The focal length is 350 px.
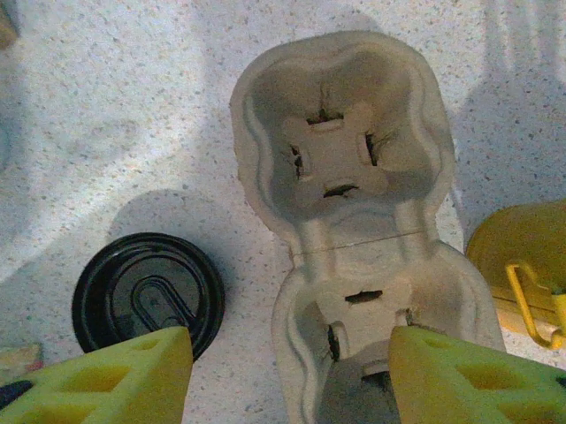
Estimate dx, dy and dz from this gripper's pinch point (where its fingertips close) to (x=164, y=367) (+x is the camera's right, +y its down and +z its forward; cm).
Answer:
(-2.7, -0.2, -1.9)

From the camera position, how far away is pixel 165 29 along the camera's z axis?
0.27 m

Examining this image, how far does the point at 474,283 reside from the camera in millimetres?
163

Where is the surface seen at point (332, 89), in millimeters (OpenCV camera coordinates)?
(28, -74, 202)

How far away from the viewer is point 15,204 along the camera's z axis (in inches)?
10.33

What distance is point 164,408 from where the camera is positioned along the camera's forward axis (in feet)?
0.24

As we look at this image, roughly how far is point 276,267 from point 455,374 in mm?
191

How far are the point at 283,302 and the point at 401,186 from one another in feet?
0.29

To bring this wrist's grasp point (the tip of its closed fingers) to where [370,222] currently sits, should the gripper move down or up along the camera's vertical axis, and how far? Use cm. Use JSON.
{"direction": "up", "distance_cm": 3.1}

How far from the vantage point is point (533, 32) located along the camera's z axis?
0.866 ft

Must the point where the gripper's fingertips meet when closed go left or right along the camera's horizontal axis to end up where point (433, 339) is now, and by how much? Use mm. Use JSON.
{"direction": "right", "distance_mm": 34}

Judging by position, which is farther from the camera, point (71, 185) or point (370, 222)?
point (71, 185)

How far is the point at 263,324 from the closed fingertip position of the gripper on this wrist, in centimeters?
16.2

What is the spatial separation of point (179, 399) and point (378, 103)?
17.7 cm

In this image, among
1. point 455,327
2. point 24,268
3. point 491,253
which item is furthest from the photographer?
point 24,268

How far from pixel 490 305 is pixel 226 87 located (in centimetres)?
22.7

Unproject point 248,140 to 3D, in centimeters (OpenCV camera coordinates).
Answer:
(-1.8, -3.8, 17.4)

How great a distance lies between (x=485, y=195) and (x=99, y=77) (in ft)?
1.01

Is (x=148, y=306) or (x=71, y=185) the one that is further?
(x=71, y=185)

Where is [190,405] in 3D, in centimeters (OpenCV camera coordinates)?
(-6.6, 13.5, 24.3)

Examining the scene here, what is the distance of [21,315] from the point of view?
0.831 feet

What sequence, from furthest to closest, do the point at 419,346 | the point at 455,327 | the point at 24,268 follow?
the point at 24,268
the point at 455,327
the point at 419,346

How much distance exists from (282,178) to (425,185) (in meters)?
0.07

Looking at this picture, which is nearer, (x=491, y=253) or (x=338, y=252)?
(x=338, y=252)

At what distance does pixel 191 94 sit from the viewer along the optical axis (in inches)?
10.52

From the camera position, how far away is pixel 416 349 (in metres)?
0.07

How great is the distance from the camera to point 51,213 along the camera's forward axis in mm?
261
